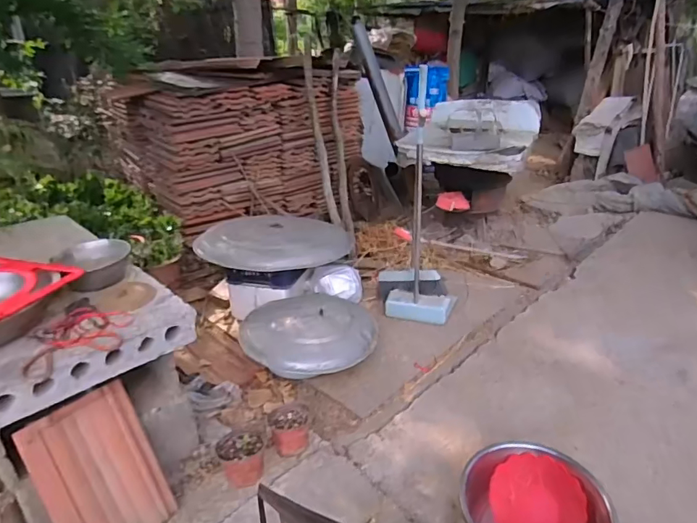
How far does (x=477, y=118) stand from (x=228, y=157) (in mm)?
1280

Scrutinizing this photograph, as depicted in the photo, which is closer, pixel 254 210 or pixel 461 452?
pixel 461 452

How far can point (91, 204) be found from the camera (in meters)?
2.591

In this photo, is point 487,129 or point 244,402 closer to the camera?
point 244,402

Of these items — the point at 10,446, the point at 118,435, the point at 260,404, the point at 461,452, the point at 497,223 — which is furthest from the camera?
the point at 497,223

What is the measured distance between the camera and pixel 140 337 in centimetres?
107.1

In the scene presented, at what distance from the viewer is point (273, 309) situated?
1682 millimetres

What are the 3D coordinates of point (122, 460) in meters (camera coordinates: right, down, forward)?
(-0.488, 0.434, 1.114)

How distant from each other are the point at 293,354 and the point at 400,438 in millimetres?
414

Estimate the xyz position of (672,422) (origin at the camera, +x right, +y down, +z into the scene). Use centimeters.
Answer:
(95.9, 47.6, 131.6)

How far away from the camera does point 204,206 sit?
2.438 meters

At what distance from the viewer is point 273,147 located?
2586mm

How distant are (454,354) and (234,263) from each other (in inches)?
34.01

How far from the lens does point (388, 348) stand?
1699mm

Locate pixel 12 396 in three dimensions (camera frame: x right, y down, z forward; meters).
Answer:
(-0.610, 0.245, 0.951)

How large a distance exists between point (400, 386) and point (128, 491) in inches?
30.76

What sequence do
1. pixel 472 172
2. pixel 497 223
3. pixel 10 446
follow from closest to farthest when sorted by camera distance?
pixel 10 446
pixel 472 172
pixel 497 223

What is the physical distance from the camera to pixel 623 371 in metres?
1.511

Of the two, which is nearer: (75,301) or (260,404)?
(75,301)

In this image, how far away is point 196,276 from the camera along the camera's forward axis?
7.734 ft

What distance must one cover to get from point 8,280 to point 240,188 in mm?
1475

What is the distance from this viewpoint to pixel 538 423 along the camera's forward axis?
1.351 meters

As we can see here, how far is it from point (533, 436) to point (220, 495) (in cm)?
84.7
